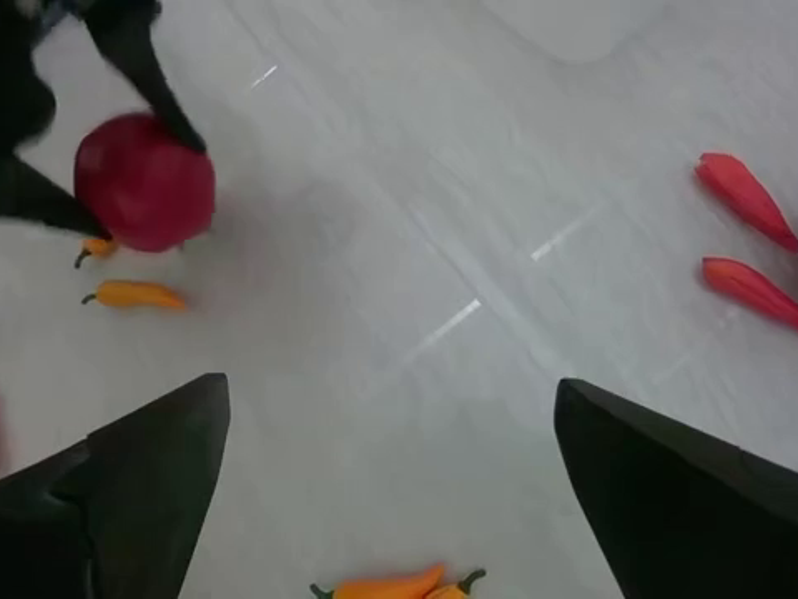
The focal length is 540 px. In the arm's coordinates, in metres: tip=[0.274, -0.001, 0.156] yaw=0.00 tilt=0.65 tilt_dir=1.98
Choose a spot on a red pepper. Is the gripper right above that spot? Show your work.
Red pepper: at (733, 280)
Spot straight below the gripper: (467, 413)
Offset right in the image ~ 0.120 m
Offset up in the image ~ 0.057 m
Image right, in the arm's axes = (cos(yaw), sin(yaw)) = (cos(0.00), sin(0.00)) = (1.000, 0.000)
Image up, in the arm's axes = (-sin(yaw), cos(yaw)) = (0.000, 1.000)
Move = offset right * image right + offset up * image up = 0.120 * (1.000, 0.000) + 0.057 * (0.000, 1.000) = (0.120, 0.057) m
Target = tip + move = (0.274, -0.001) + (0.120, 0.057) = (0.394, 0.056) m
Distance to move = sqrt(0.120**2 + 0.057**2) = 0.133 m
Lined up (within 0.02 m)? 0.133 >= 0.02, so no
